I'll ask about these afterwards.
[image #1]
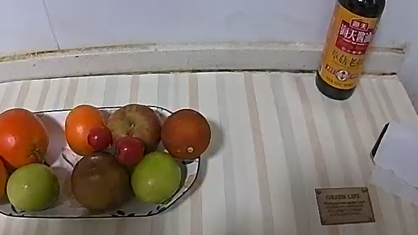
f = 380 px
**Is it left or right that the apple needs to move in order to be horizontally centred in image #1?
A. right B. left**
A

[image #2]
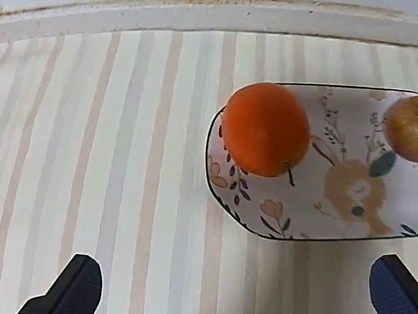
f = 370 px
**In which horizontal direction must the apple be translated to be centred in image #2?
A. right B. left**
B

